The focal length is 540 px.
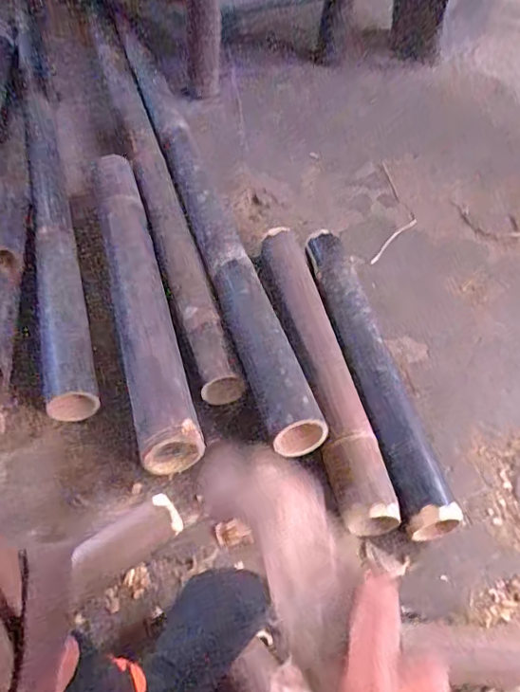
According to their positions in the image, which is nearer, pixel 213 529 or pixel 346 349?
pixel 213 529

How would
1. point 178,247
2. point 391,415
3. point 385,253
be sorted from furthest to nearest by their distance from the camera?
point 385,253 > point 178,247 > point 391,415

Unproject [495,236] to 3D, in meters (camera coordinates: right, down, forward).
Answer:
(0.481, -0.224, 1.109)

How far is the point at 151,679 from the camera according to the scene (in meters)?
0.52

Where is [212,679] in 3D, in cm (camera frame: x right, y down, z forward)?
(-4.6, 32.1, 52.4)

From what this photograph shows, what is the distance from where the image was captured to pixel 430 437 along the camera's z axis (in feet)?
2.46

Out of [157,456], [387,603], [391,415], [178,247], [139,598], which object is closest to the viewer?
[387,603]

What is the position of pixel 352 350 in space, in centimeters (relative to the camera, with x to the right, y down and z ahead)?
(13.5, 0.6, 79.5)

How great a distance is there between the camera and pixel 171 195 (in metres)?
1.10

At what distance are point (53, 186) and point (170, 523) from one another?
0.68m

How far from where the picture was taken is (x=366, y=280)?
0.98 metres

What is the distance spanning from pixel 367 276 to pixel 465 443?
35.9 centimetres

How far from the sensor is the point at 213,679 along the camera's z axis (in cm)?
52.4

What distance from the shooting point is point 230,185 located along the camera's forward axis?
3.669 feet

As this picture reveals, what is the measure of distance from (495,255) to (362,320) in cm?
44.0

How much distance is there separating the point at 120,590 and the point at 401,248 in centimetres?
76.5

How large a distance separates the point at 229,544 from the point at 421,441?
29.4cm

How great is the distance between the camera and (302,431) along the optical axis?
2.250 feet

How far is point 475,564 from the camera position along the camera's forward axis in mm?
663

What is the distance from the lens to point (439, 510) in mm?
628

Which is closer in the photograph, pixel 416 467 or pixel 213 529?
pixel 213 529

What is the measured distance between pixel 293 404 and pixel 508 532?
0.32 m

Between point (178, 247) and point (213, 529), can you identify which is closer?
point (213, 529)
